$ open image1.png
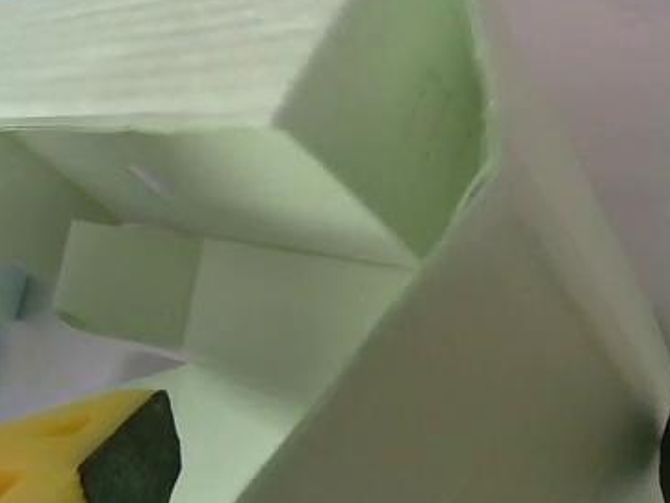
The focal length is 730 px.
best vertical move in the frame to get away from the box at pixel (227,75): down
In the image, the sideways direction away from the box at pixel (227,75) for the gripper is right.
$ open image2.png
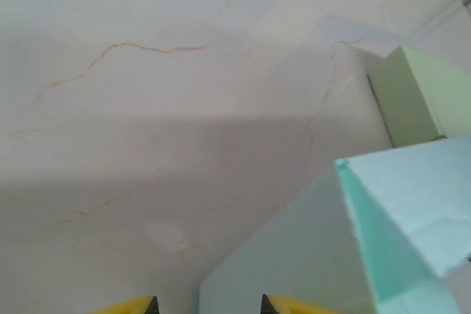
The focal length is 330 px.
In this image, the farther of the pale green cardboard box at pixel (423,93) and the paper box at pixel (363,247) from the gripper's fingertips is the pale green cardboard box.
